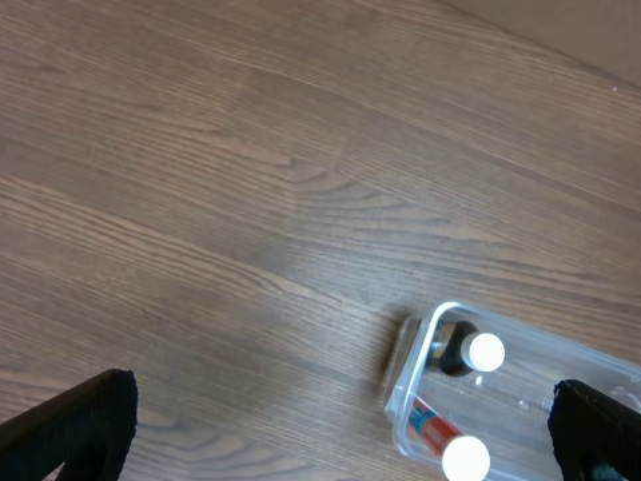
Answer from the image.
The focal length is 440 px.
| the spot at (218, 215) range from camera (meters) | 0.452 |
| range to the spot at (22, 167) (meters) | 0.441 |
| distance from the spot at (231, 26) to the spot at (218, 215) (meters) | 0.217 |
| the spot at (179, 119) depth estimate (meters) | 0.464 |
